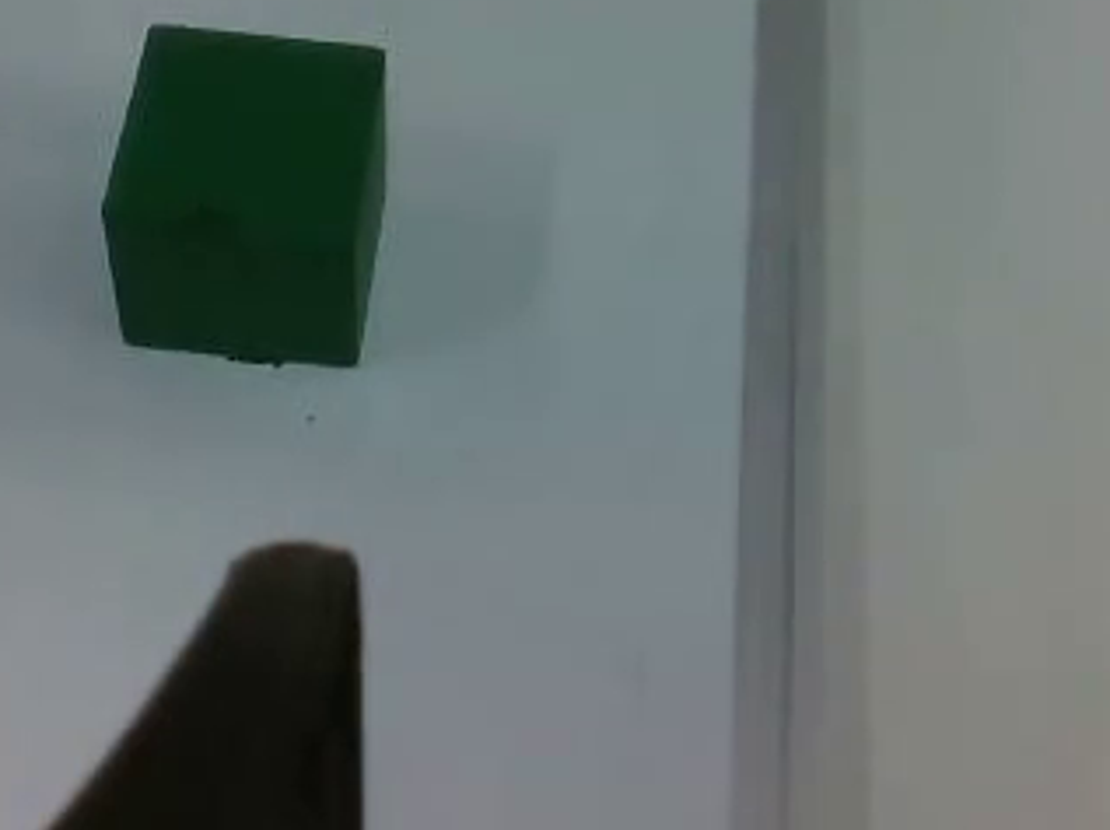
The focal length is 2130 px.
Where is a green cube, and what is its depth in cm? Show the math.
Pixel: (253, 159)
Opposite edges: (226, 355), (261, 35)
Size in the image = √((261 − 226)² + (355 − 35)²) = 322 px
Real size ≈ 6.7 cm
Distance from the camera = focal length × real size ÷ size in the image = 2130 × 6.7 ÷ 322 = 44.3 cm
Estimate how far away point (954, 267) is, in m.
0.465
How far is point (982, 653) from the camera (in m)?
0.407
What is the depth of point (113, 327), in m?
0.450
